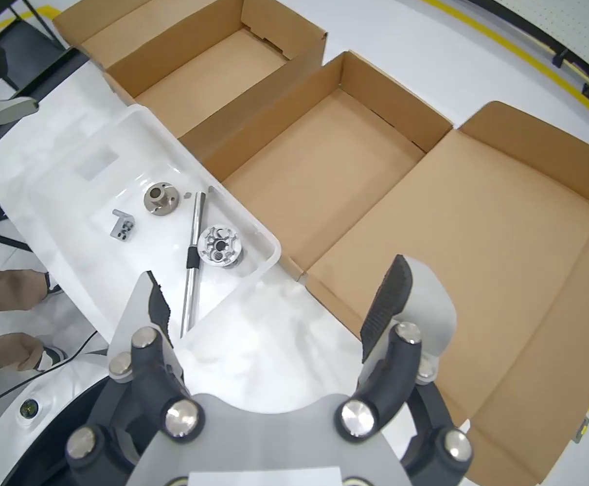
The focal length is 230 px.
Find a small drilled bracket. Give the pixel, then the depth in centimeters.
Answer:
[122, 228], 34.1 centimeters

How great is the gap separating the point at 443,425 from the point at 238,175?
0.40 m

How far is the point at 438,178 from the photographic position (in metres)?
0.32

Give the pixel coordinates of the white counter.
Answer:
[277, 332]

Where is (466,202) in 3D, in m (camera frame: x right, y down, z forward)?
(0.221, -0.051, 0.302)

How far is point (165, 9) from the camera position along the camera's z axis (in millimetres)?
425

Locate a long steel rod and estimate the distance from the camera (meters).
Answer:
(192, 263), 0.335 meters

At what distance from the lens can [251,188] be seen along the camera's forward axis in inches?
15.39

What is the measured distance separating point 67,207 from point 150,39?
314 mm

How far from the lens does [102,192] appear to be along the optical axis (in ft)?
1.17

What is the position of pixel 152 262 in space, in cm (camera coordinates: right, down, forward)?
(-21.5, 3.3, 34.4)

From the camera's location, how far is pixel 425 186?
0.32 meters

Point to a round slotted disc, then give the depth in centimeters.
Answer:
(219,246), 33.9 centimeters

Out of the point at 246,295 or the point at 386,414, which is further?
the point at 246,295

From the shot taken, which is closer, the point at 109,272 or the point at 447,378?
the point at 447,378

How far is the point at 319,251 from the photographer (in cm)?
36.2

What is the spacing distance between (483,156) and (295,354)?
15.13 inches

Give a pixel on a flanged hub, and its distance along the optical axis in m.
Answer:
[159, 198], 0.347 m

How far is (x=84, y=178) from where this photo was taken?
322 mm

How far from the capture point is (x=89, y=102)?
41.2 cm

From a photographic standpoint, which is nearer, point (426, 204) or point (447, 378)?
point (447, 378)

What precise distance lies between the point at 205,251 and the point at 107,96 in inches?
15.19
